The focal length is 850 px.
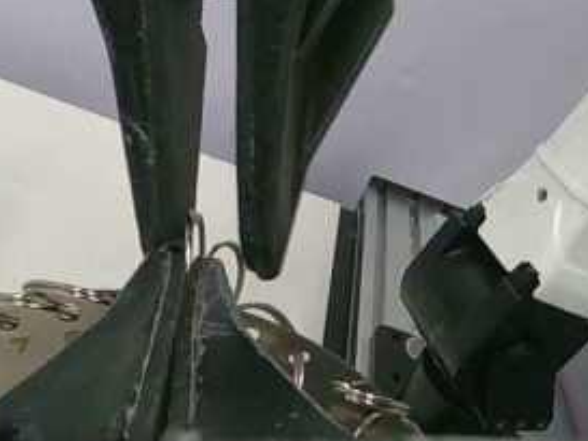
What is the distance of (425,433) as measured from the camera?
1.532 ft

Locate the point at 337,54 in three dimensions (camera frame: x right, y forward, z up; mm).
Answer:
(9, 182, 36)

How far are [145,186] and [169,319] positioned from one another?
4.5 centimetres

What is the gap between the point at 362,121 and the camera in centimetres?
73.6

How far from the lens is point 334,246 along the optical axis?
2.189 ft

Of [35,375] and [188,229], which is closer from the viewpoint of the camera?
[35,375]

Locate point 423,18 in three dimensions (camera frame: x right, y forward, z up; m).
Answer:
(0.102, 0.682, 0.162)

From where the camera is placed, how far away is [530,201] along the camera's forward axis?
1.362 feet

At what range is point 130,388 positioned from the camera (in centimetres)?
8.6

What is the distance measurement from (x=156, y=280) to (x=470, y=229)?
33.4cm

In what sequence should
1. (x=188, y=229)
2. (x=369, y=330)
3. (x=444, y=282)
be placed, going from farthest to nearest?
(x=369, y=330), (x=444, y=282), (x=188, y=229)

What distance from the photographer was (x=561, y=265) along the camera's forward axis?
0.40 m

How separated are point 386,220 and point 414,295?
26.6 centimetres

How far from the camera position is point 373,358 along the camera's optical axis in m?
0.55

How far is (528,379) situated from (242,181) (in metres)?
0.31

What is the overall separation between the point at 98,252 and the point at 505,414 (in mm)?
273

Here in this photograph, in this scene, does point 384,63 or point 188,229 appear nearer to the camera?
point 188,229

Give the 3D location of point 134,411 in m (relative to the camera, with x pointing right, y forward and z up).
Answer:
(-0.015, 0.080, -0.018)

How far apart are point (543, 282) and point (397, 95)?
0.35 meters

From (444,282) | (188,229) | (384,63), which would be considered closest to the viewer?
(188,229)

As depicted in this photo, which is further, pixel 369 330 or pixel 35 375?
pixel 369 330

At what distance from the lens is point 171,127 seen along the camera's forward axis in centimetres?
14.8

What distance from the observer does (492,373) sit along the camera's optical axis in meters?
0.42
